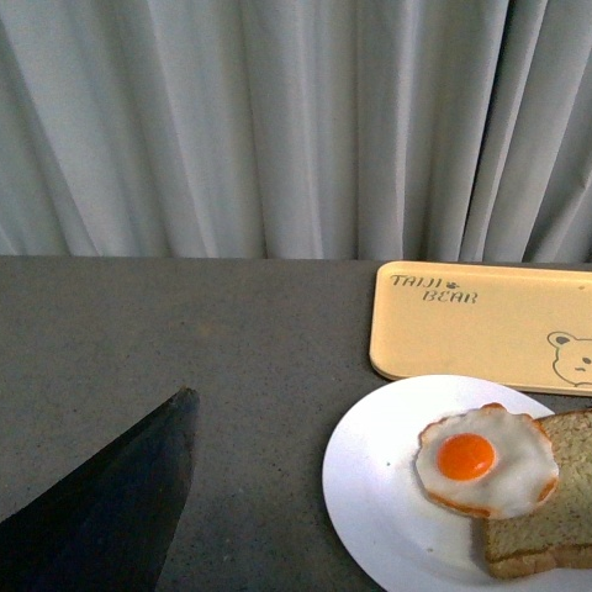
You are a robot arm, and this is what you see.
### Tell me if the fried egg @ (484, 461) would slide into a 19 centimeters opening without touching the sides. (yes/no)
yes

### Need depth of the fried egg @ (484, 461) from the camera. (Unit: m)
about 0.348 meters

